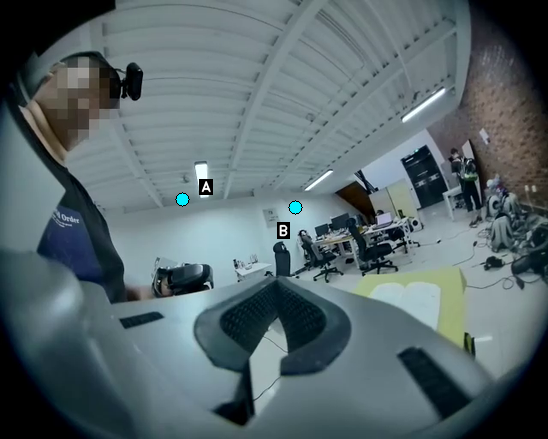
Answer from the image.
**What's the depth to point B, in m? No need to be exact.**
4.5 m

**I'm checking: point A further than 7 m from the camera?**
no

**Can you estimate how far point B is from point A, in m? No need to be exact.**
3.5 m

